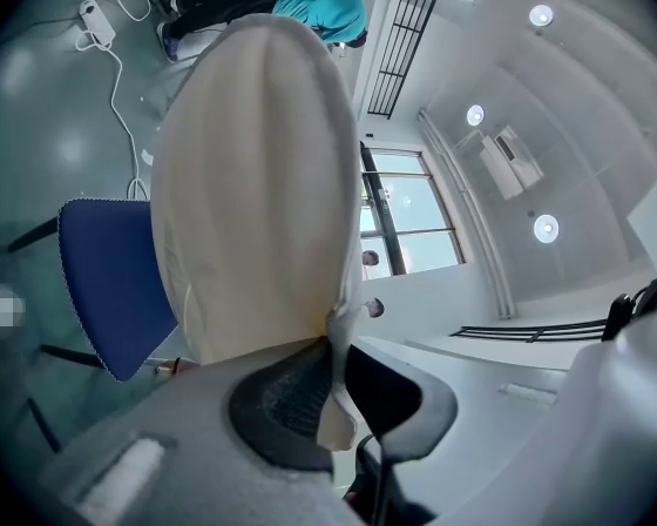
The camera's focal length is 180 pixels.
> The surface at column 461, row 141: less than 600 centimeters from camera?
yep
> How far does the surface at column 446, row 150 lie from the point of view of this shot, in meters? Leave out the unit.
3.473
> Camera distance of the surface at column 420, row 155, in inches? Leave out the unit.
162.6
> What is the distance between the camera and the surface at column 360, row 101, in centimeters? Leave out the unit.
331.2
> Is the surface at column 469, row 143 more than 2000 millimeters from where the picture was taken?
yep
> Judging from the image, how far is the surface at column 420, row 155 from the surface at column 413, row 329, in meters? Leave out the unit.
4.519
